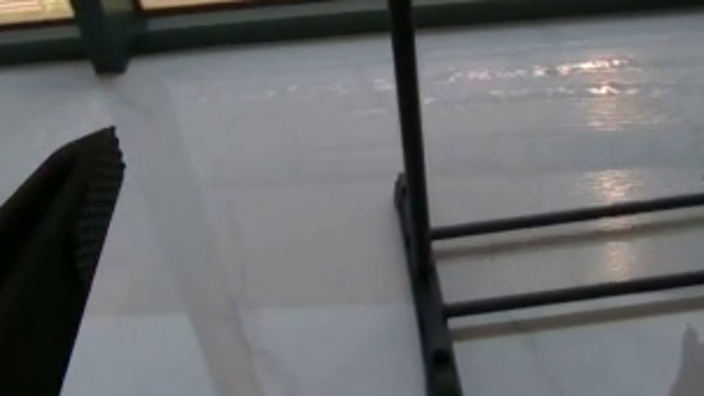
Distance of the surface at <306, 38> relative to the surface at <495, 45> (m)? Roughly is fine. 0.26 meters
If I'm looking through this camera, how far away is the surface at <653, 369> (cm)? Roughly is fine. 60 centimeters
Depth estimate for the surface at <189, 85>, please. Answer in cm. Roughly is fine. 101 centimeters
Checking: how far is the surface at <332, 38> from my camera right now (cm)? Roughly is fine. 106 centimeters
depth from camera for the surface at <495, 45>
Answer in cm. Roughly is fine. 100 centimeters
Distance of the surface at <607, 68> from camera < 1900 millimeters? Yes
